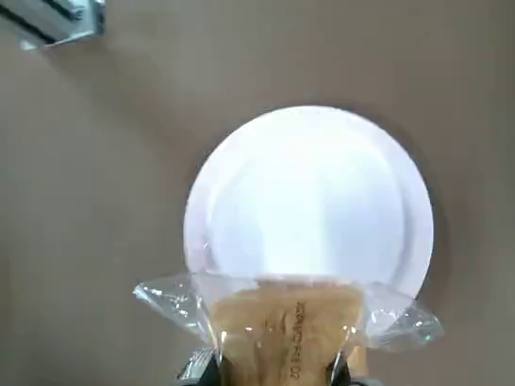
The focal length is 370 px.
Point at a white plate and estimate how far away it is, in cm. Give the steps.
Pixel: (308, 191)
Opposite edges: (195, 181), (430, 208)
Size in the image = √((430 - 195)² + (208 - 181)²) = 237 px
Real size ≈ 17.9 cm
Depth = focal length · real size / size in the image = 370 · 17.9 / 237 = 27.9 cm
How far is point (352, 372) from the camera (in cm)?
13.8
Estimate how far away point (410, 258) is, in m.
0.259
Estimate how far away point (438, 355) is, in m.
0.264
